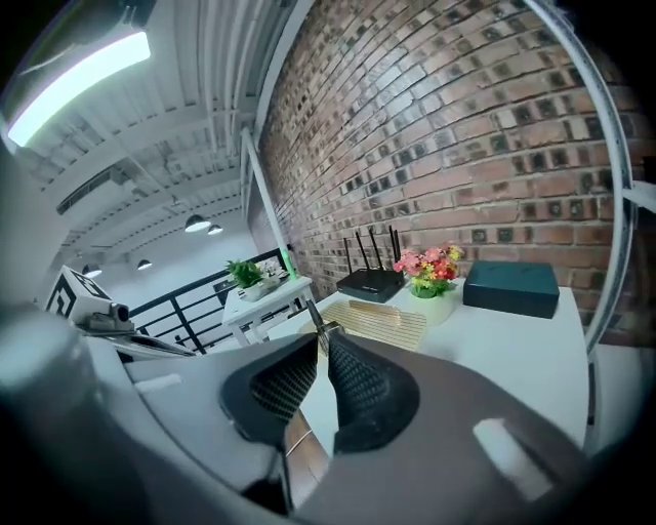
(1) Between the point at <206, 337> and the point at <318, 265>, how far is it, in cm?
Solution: 212.4 centimeters
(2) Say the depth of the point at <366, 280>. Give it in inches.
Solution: Approximately 24.1 inches.
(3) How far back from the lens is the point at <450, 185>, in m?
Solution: The point at <450, 185> sits about 0.370 meters away.
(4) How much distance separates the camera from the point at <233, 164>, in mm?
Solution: Close to 2527 millimeters.
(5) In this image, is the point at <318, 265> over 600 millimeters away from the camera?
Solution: yes
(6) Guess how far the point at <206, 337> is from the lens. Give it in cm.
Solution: It's 184.6 centimeters away.
